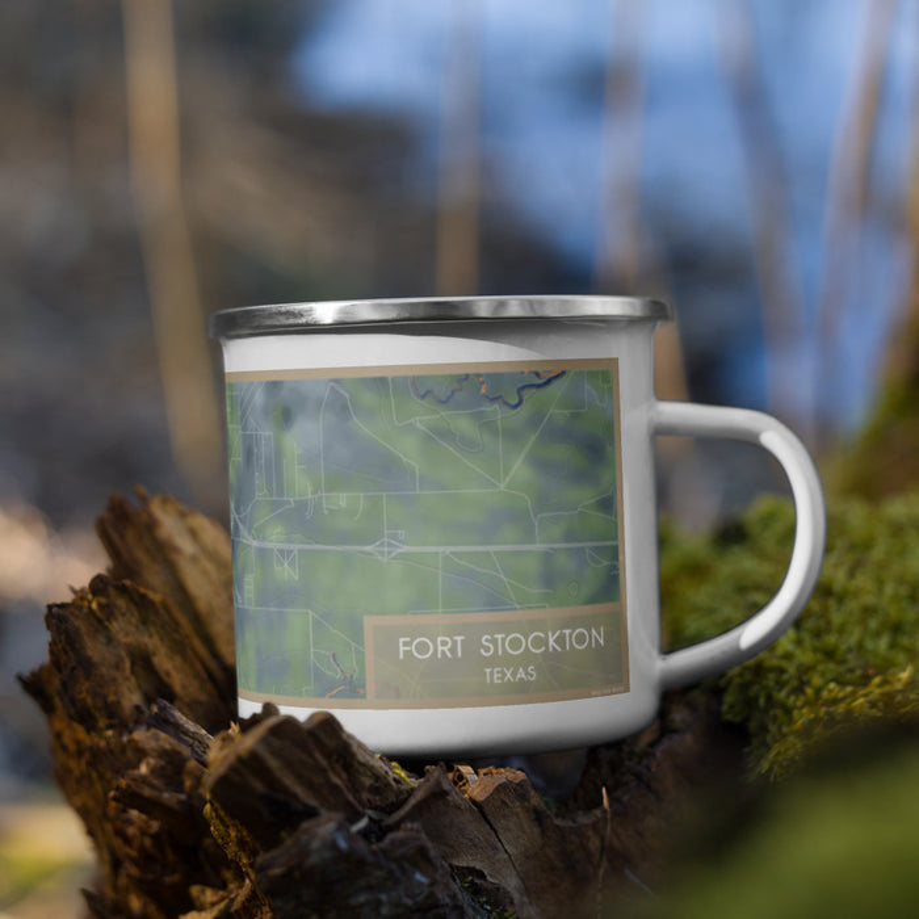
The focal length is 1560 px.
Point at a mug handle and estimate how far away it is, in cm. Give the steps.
Location: (801, 549)
Edge pixels: (748, 659), (754, 412)
Span in pixels = sqrt((754 - 748)^2 + (659 - 412)^2) = 247 px
Physical span: about 4.8 cm
Depth = focal length * physical span / span in pixels = 1560 * 4.8 / 247 = 30.3 cm
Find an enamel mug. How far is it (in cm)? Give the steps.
Location: (469, 517)
Edge pixels: (233, 465), (805, 601)
Span in pixels = sqrt((805 - 233)^2 + (601 - 465)^2) = 588 px
Physical span: about 10.8 cm
Depth = focal length * physical span / span in pixels = 1560 * 10.8 / 588 = 28.7 cm
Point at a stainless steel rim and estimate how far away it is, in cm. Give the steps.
Location: (423, 311)
Edge pixels: (210, 319), (667, 303)
Span in pixels = sqrt((667 - 210)^2 + (319 - 303)^2) = 457 px
Physical span: about 8.3 cm
Depth = focal length * physical span / span in pixels = 1560 * 8.3 / 457 = 28.3 cm
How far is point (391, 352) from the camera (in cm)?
28.3
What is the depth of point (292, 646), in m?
0.291
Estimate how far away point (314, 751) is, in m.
0.246
